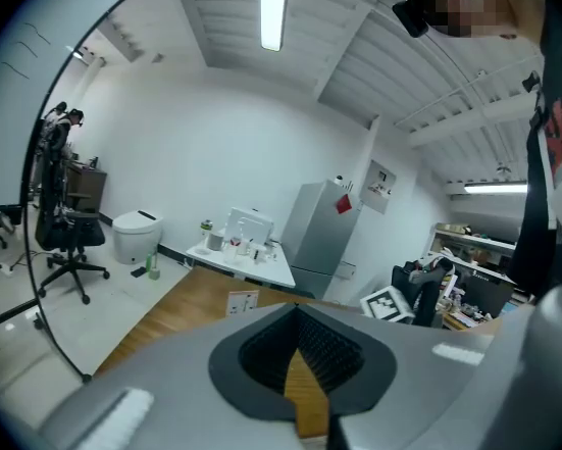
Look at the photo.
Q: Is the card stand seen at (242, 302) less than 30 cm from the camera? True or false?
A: False.
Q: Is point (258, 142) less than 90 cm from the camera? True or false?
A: False.
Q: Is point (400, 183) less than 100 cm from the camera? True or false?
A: False.
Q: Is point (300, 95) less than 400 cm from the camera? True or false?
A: True.
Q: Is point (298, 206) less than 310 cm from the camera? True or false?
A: True.
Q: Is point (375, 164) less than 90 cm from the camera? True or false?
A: False.
